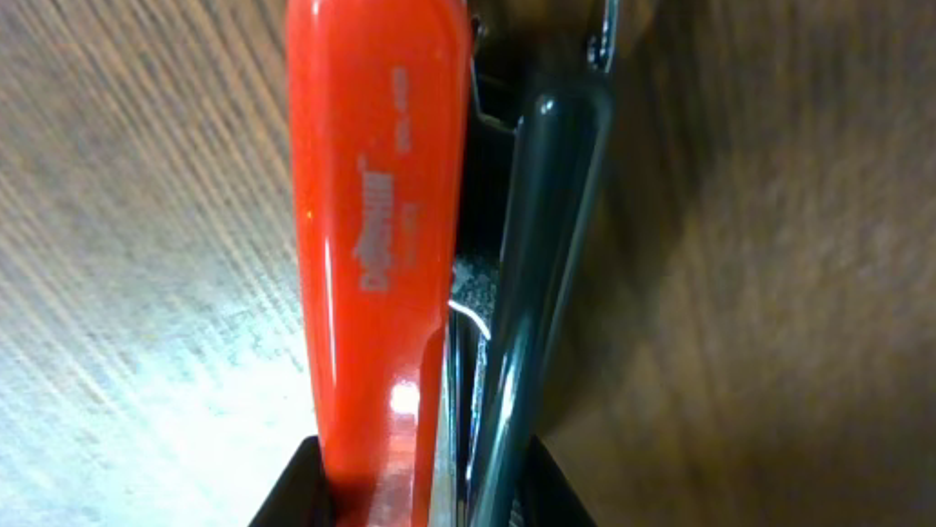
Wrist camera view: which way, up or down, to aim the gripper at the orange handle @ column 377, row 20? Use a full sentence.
Judging by the wrist camera, the tool tip reaches alignment with the orange handle @ column 377, row 20 by moving up.

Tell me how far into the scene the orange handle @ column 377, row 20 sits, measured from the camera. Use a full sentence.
The camera sees the orange handle @ column 377, row 20 at a depth of 49 mm.

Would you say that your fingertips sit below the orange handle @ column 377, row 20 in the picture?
Yes.

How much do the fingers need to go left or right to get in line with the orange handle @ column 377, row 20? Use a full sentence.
The horizontal offset in the image from the tool tip to the orange handle @ column 377, row 20 is 3 mm to the left.

